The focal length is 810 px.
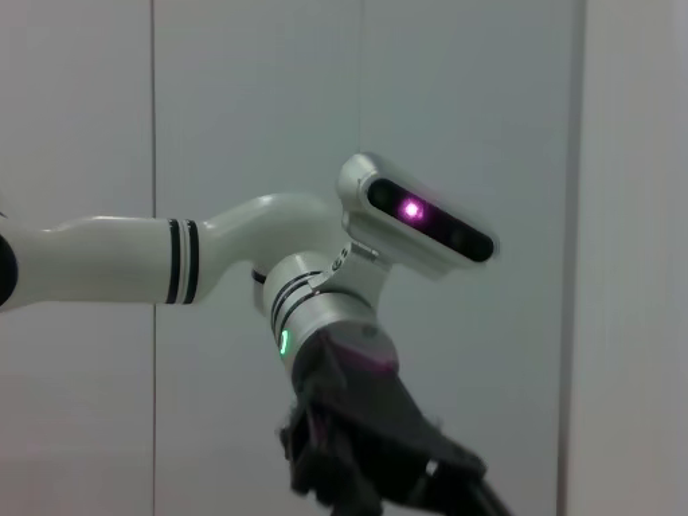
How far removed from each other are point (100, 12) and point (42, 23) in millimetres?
89

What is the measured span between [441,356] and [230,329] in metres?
0.362

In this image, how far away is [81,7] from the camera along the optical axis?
1268mm

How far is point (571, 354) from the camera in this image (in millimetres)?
1272

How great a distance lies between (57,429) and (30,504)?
0.465 feet

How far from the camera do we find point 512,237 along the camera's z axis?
1268 millimetres

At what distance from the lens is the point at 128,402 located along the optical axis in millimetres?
1416

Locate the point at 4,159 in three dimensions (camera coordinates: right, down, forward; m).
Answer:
(-0.524, -0.153, 1.299)

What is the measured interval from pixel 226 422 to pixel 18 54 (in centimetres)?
67.5

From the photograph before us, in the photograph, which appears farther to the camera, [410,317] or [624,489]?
[410,317]

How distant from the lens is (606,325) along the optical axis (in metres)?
1.123

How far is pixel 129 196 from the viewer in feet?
4.240

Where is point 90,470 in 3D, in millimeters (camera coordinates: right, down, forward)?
(-435, 368, 1431)

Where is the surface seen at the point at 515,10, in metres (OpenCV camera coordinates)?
(0.260, -0.376, 1.235)

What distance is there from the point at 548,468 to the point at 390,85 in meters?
0.659

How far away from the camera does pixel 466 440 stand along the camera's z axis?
1301 millimetres

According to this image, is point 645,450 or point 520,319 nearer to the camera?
point 645,450

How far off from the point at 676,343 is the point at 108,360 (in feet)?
3.040

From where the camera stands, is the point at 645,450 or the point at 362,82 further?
the point at 362,82

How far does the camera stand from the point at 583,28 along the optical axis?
1.220 m

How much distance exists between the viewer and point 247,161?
4.199ft
